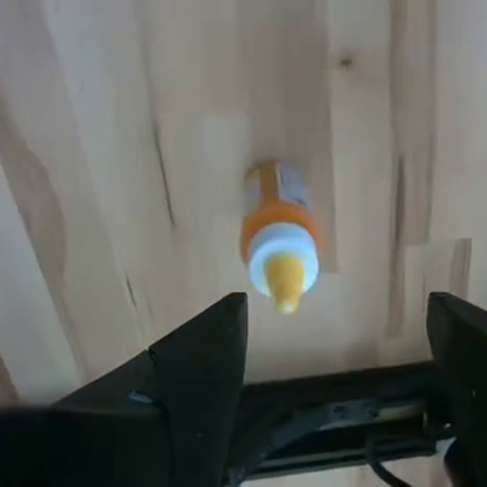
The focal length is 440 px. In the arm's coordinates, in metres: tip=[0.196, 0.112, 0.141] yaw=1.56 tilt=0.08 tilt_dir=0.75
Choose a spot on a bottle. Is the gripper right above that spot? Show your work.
Bottle: pixel (279, 238)
Going straight down, the gripper lands at: (311, 166)
Error right in the picture ≈ -0.018 m
Error up in the picture ≈ -0.006 m
Picture right, in the arm's axes = (cos(yaw), sin(yaw)) = (cos(1.56), sin(1.56)) = (0.011, 1.000)
Picture up, in the arm's axes = (-sin(yaw), cos(yaw)) = (-1.000, 0.011)
Move = error right × picture right + error up × picture up = -0.018 × (0.011, 1.000) + (-0.006) × (-1.000, 0.011) = (0.006, -0.018) m
Goal = tip + move = (0.196, 0.112) + (0.006, -0.018) = (0.202, 0.094) m
Distance to move = √(0.006² + (-0.018)²) = 0.019 m
Lined up (within 0.02 m)? 0.019 < 0.02, so yes
